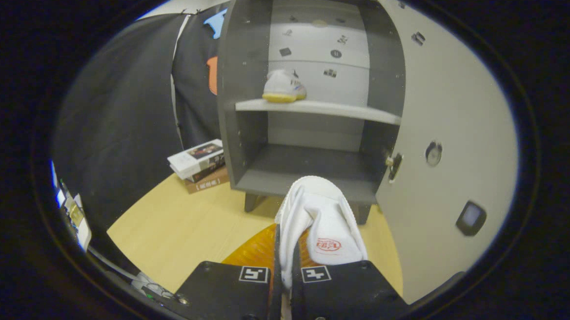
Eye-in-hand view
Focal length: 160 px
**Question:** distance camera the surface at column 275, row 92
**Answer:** 28.2 centimeters

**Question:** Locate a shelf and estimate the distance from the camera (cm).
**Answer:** column 316, row 108, 28.2 centimeters

